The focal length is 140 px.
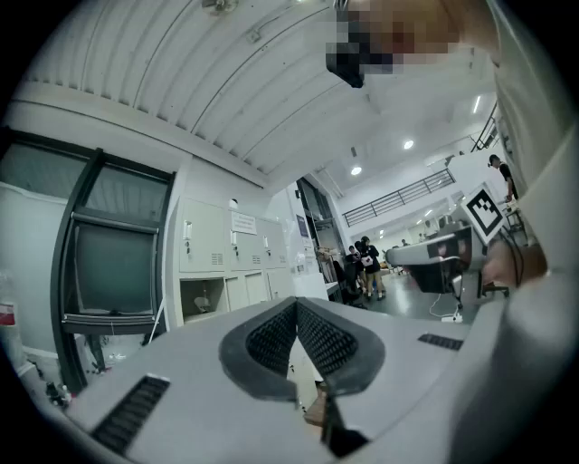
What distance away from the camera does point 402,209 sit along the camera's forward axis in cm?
516.3

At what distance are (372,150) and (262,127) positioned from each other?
16.439 feet

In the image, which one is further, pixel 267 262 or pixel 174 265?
pixel 267 262

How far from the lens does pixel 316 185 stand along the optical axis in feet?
18.354

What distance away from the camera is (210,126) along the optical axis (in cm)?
114.6

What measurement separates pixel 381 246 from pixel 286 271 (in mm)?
6274

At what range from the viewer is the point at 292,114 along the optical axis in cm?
126.0

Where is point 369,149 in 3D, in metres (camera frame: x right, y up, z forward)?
(2.989, 3.154, 4.320)

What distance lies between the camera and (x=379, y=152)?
4491 mm

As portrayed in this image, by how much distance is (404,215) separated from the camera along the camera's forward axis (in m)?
5.068

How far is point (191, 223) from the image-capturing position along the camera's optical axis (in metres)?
0.657

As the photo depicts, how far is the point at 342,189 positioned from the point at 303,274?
20.920 feet

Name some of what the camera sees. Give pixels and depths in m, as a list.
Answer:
- lockers [226,244]: 0.802 m

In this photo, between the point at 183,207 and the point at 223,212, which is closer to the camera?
the point at 183,207

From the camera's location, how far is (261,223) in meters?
1.137

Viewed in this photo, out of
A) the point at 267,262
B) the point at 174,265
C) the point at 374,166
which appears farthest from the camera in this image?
the point at 374,166

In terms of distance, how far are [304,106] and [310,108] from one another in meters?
0.083

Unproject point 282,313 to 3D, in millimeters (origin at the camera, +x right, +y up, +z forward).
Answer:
(-6, -58, 89)
